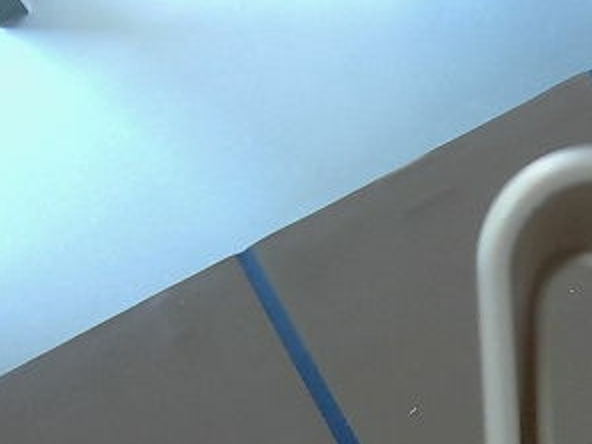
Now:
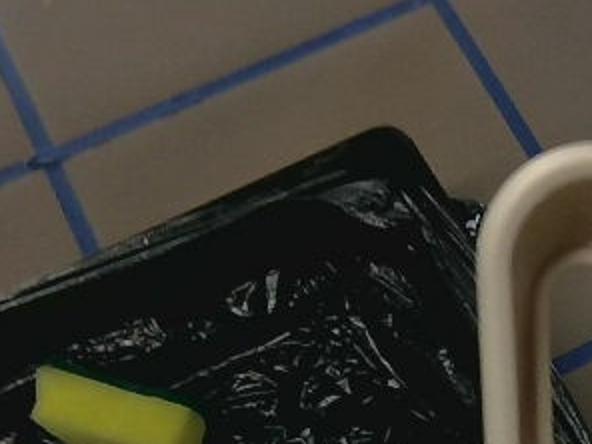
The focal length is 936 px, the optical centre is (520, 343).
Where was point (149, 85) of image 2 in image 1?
out of view
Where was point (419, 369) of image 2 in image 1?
out of view
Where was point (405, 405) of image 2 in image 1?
out of view
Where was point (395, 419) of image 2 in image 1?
out of view
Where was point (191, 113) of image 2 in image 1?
out of view
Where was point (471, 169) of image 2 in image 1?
out of view
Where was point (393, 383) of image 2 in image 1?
out of view
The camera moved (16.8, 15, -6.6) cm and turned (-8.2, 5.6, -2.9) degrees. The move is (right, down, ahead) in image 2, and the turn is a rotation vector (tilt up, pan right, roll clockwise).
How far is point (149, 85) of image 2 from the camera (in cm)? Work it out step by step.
Same point in image 1: out of view, so can't triangulate
Estimated depth ≈ 53.2 cm
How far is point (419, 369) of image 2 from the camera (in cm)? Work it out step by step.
Same point in image 1: out of view, so can't triangulate
Estimated depth ≈ 47.6 cm
